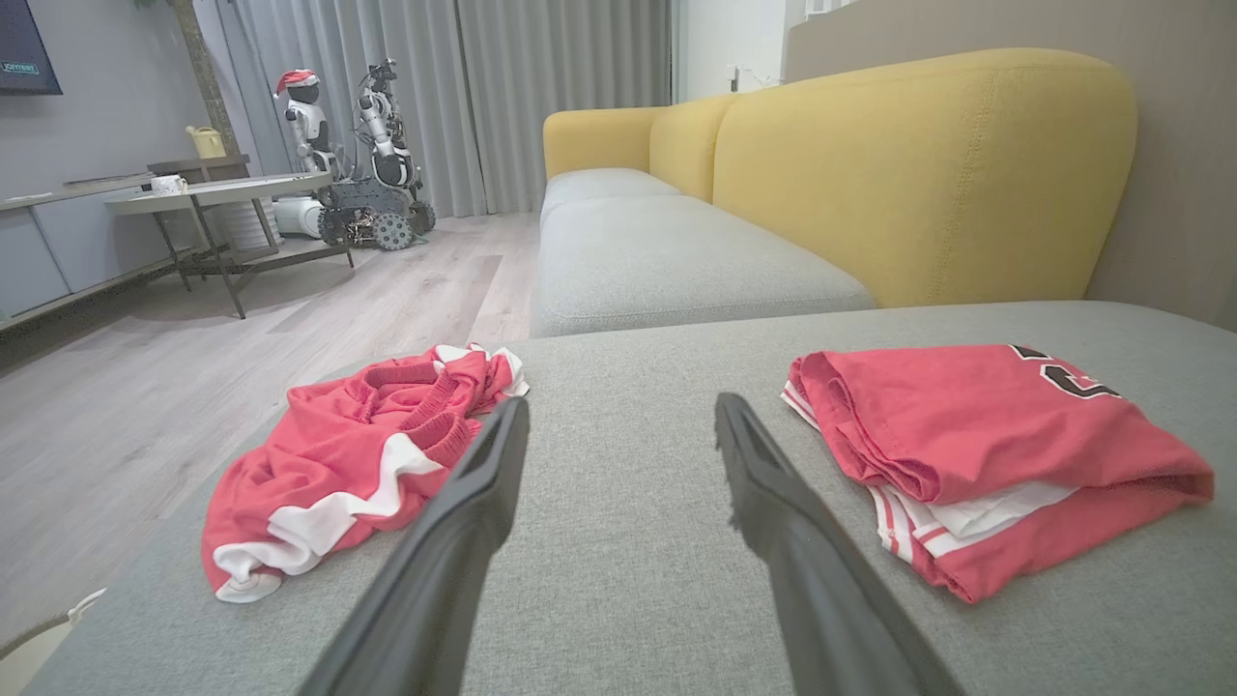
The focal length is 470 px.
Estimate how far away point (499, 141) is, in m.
3.483
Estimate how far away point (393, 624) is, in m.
0.057
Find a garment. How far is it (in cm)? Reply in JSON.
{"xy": [965, 434], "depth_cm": 27.2}
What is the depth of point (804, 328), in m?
0.518
